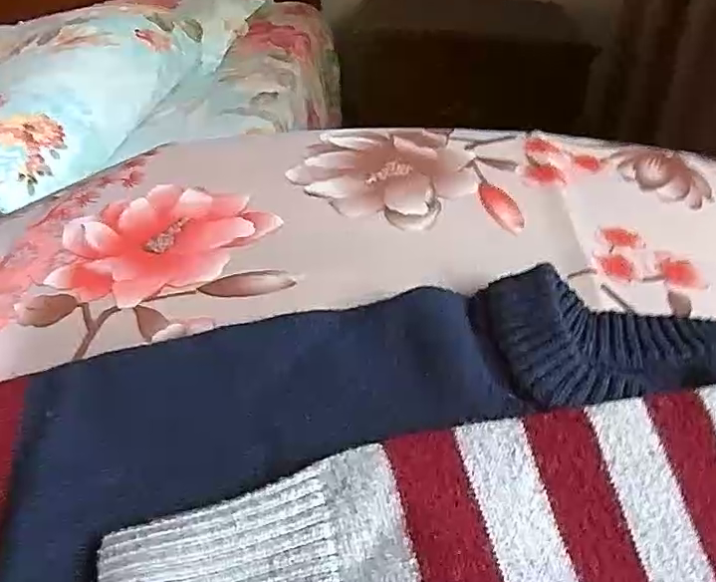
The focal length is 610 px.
I'm checking: pixel (213,120) further than 100 cm from the camera? Write 1 for yes and 0 for no.
0
I'm checking: pixel (547,366) further than 30 cm from the camera? Write 1 for yes and 0 for no.
0
I'm checking: pixel (166,337) further than 9 cm from the camera? Write 1 for yes and 0 for no.
1
I'm checking: pixel (270,476) further than 8 cm from the camera? Write 1 for yes and 0 for no.
1
I'm checking: pixel (519,41) further than 210 cm from the camera? Write 1 for yes and 0 for no.
0
I'm checking: pixel (700,418) further than 20 cm from the camera? Write 1 for yes and 0 for no.
0
